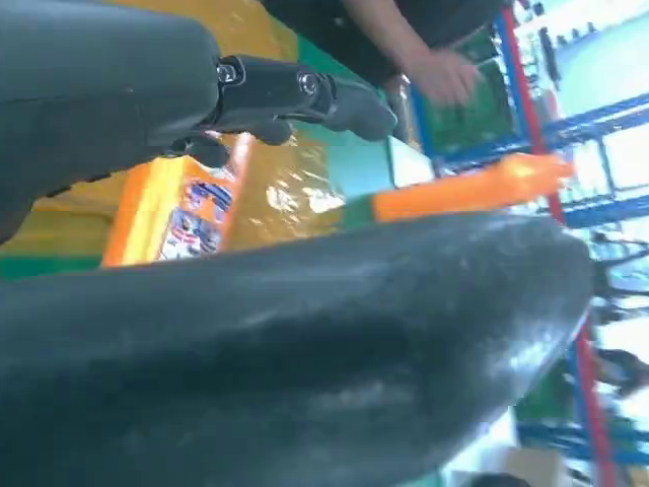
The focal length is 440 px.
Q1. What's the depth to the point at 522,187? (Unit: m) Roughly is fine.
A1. 0.56 metres

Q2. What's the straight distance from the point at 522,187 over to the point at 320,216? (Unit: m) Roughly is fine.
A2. 0.26 metres

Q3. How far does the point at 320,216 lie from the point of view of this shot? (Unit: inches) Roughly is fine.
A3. 21 inches

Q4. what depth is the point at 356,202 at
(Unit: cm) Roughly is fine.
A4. 61 centimetres

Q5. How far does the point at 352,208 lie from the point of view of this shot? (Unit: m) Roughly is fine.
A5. 0.60 metres

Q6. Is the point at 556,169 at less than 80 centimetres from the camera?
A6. Yes

